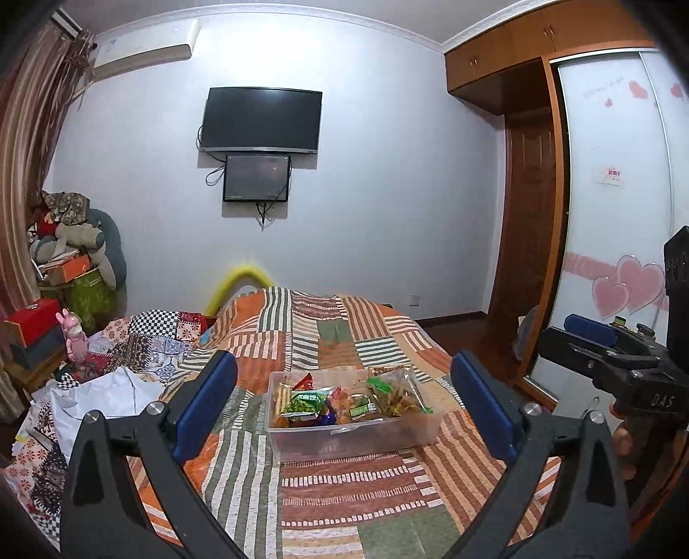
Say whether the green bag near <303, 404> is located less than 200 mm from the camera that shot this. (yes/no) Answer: No.
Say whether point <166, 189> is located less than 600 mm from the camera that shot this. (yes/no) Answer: No.
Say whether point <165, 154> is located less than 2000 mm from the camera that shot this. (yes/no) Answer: Yes.
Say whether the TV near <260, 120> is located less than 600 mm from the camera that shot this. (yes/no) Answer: No.
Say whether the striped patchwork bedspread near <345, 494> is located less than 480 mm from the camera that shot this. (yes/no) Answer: Yes.
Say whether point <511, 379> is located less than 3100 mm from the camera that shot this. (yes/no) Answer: Yes.
